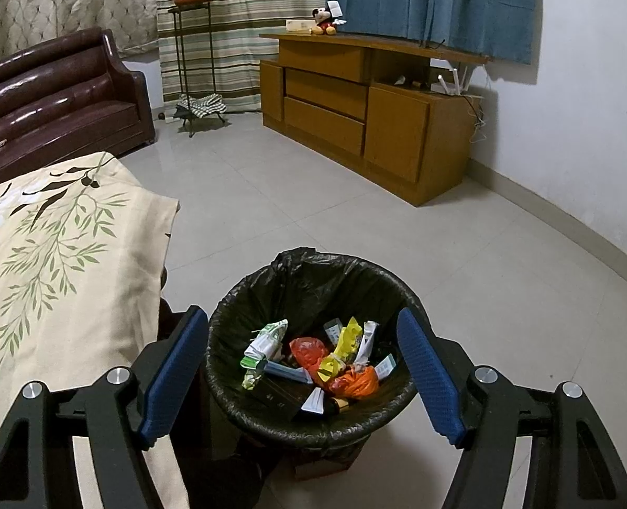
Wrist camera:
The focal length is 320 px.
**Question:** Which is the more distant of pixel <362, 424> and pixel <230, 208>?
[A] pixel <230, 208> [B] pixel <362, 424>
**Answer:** [A] pixel <230, 208>

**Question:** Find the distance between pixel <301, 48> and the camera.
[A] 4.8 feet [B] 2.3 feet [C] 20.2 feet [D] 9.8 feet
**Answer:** [A] 4.8 feet

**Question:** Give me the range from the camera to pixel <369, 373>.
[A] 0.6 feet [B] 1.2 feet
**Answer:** [B] 1.2 feet

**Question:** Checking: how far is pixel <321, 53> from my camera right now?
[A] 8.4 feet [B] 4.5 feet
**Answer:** [B] 4.5 feet

